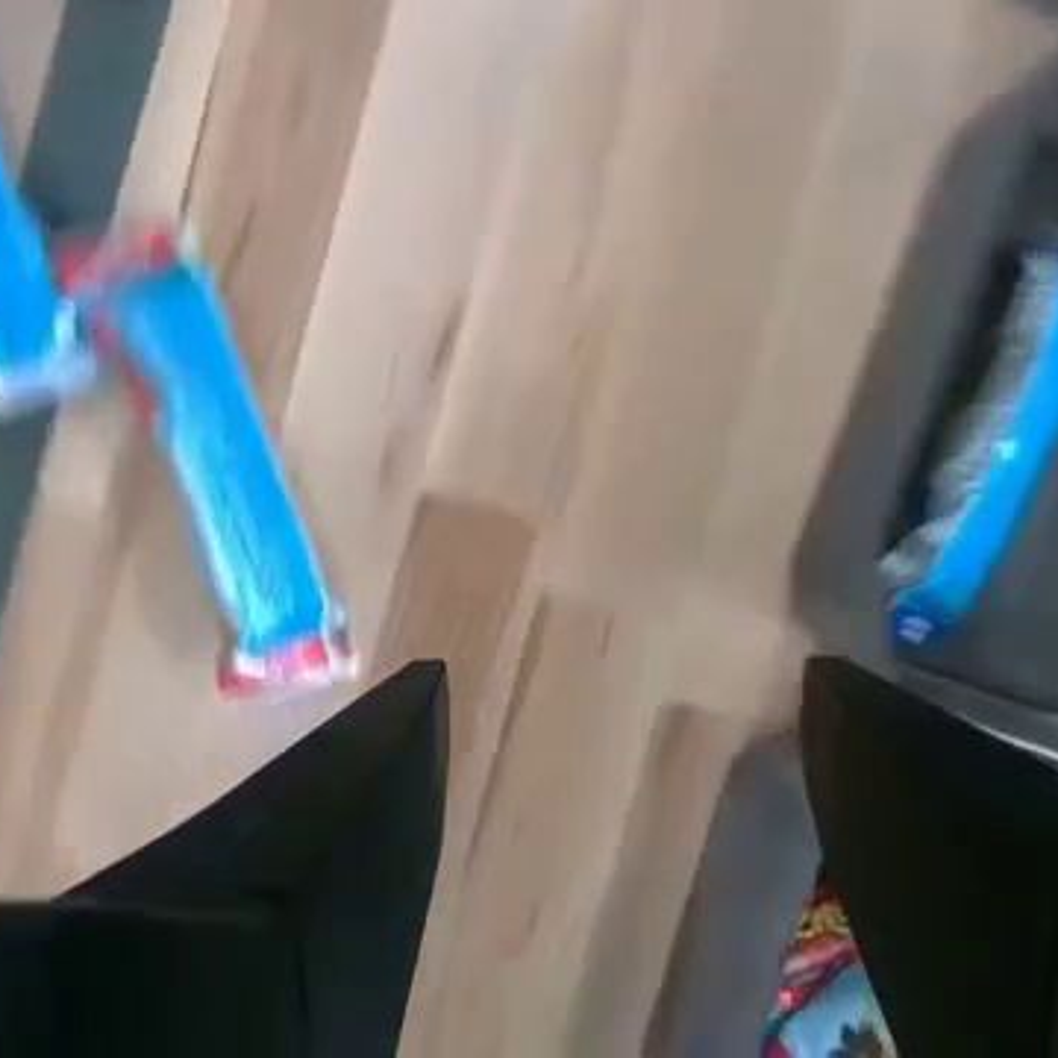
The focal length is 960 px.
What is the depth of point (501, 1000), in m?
0.302
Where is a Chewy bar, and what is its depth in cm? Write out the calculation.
Position in the image: (157, 312)
Edges: (136, 252), (295, 685)
Size in pixels = sqrt((295 - 136)^2 + (685 - 252)^2) = 461 px
Actual size ≈ 13.0 cm
Distance = focal length * actual size / size in pixels = 960 * 13.0 / 461 = 27.1 cm
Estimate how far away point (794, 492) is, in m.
0.305
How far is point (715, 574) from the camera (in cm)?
30.3
